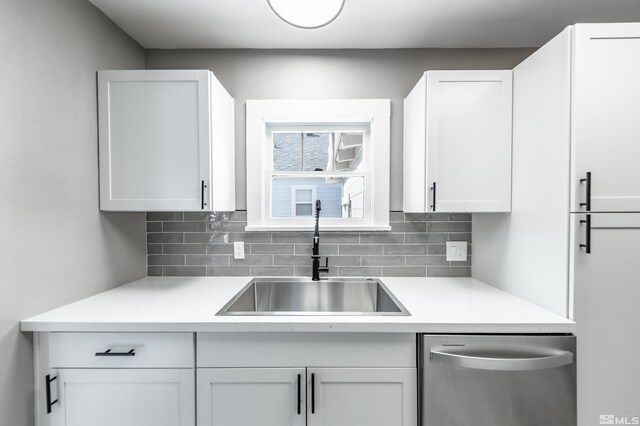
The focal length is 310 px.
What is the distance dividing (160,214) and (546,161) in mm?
2151

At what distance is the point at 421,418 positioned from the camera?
123 centimetres

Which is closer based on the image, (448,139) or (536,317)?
(536,317)

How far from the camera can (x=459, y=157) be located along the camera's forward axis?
5.35 ft

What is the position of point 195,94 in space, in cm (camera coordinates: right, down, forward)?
(-64, -61, 159)

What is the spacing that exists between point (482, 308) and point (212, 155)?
59.4 inches

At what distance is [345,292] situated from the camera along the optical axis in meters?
1.95

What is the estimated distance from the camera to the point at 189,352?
124 centimetres

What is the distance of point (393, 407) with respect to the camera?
1.24m

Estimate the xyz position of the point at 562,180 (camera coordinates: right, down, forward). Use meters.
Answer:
(0.98, -0.13, 1.25)

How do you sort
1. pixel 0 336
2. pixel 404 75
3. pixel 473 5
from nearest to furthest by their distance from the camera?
pixel 0 336 → pixel 473 5 → pixel 404 75

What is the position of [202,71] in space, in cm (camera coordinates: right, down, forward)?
(-60, -72, 158)

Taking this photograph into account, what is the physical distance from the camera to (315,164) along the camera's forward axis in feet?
6.87

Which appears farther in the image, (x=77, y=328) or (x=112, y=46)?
(x=112, y=46)

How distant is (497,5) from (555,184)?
3.27 feet

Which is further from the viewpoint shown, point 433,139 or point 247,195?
point 247,195

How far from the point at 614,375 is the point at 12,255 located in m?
2.41

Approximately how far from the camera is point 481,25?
1753 millimetres

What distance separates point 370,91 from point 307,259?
117 centimetres

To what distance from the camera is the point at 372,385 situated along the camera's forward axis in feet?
4.08

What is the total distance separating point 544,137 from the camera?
1.37 m

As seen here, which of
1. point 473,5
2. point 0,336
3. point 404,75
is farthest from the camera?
point 404,75

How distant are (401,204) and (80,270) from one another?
5.97ft
